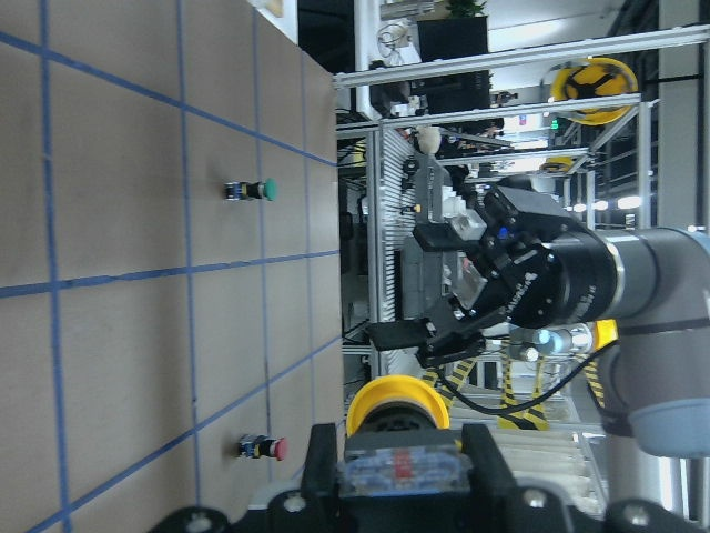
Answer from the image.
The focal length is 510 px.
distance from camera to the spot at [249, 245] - 97.0 cm
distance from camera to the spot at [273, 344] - 106.3 cm
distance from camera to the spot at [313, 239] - 129.4 cm
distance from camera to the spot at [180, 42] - 76.7 cm
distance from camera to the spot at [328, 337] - 140.3 cm
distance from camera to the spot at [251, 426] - 95.8 cm
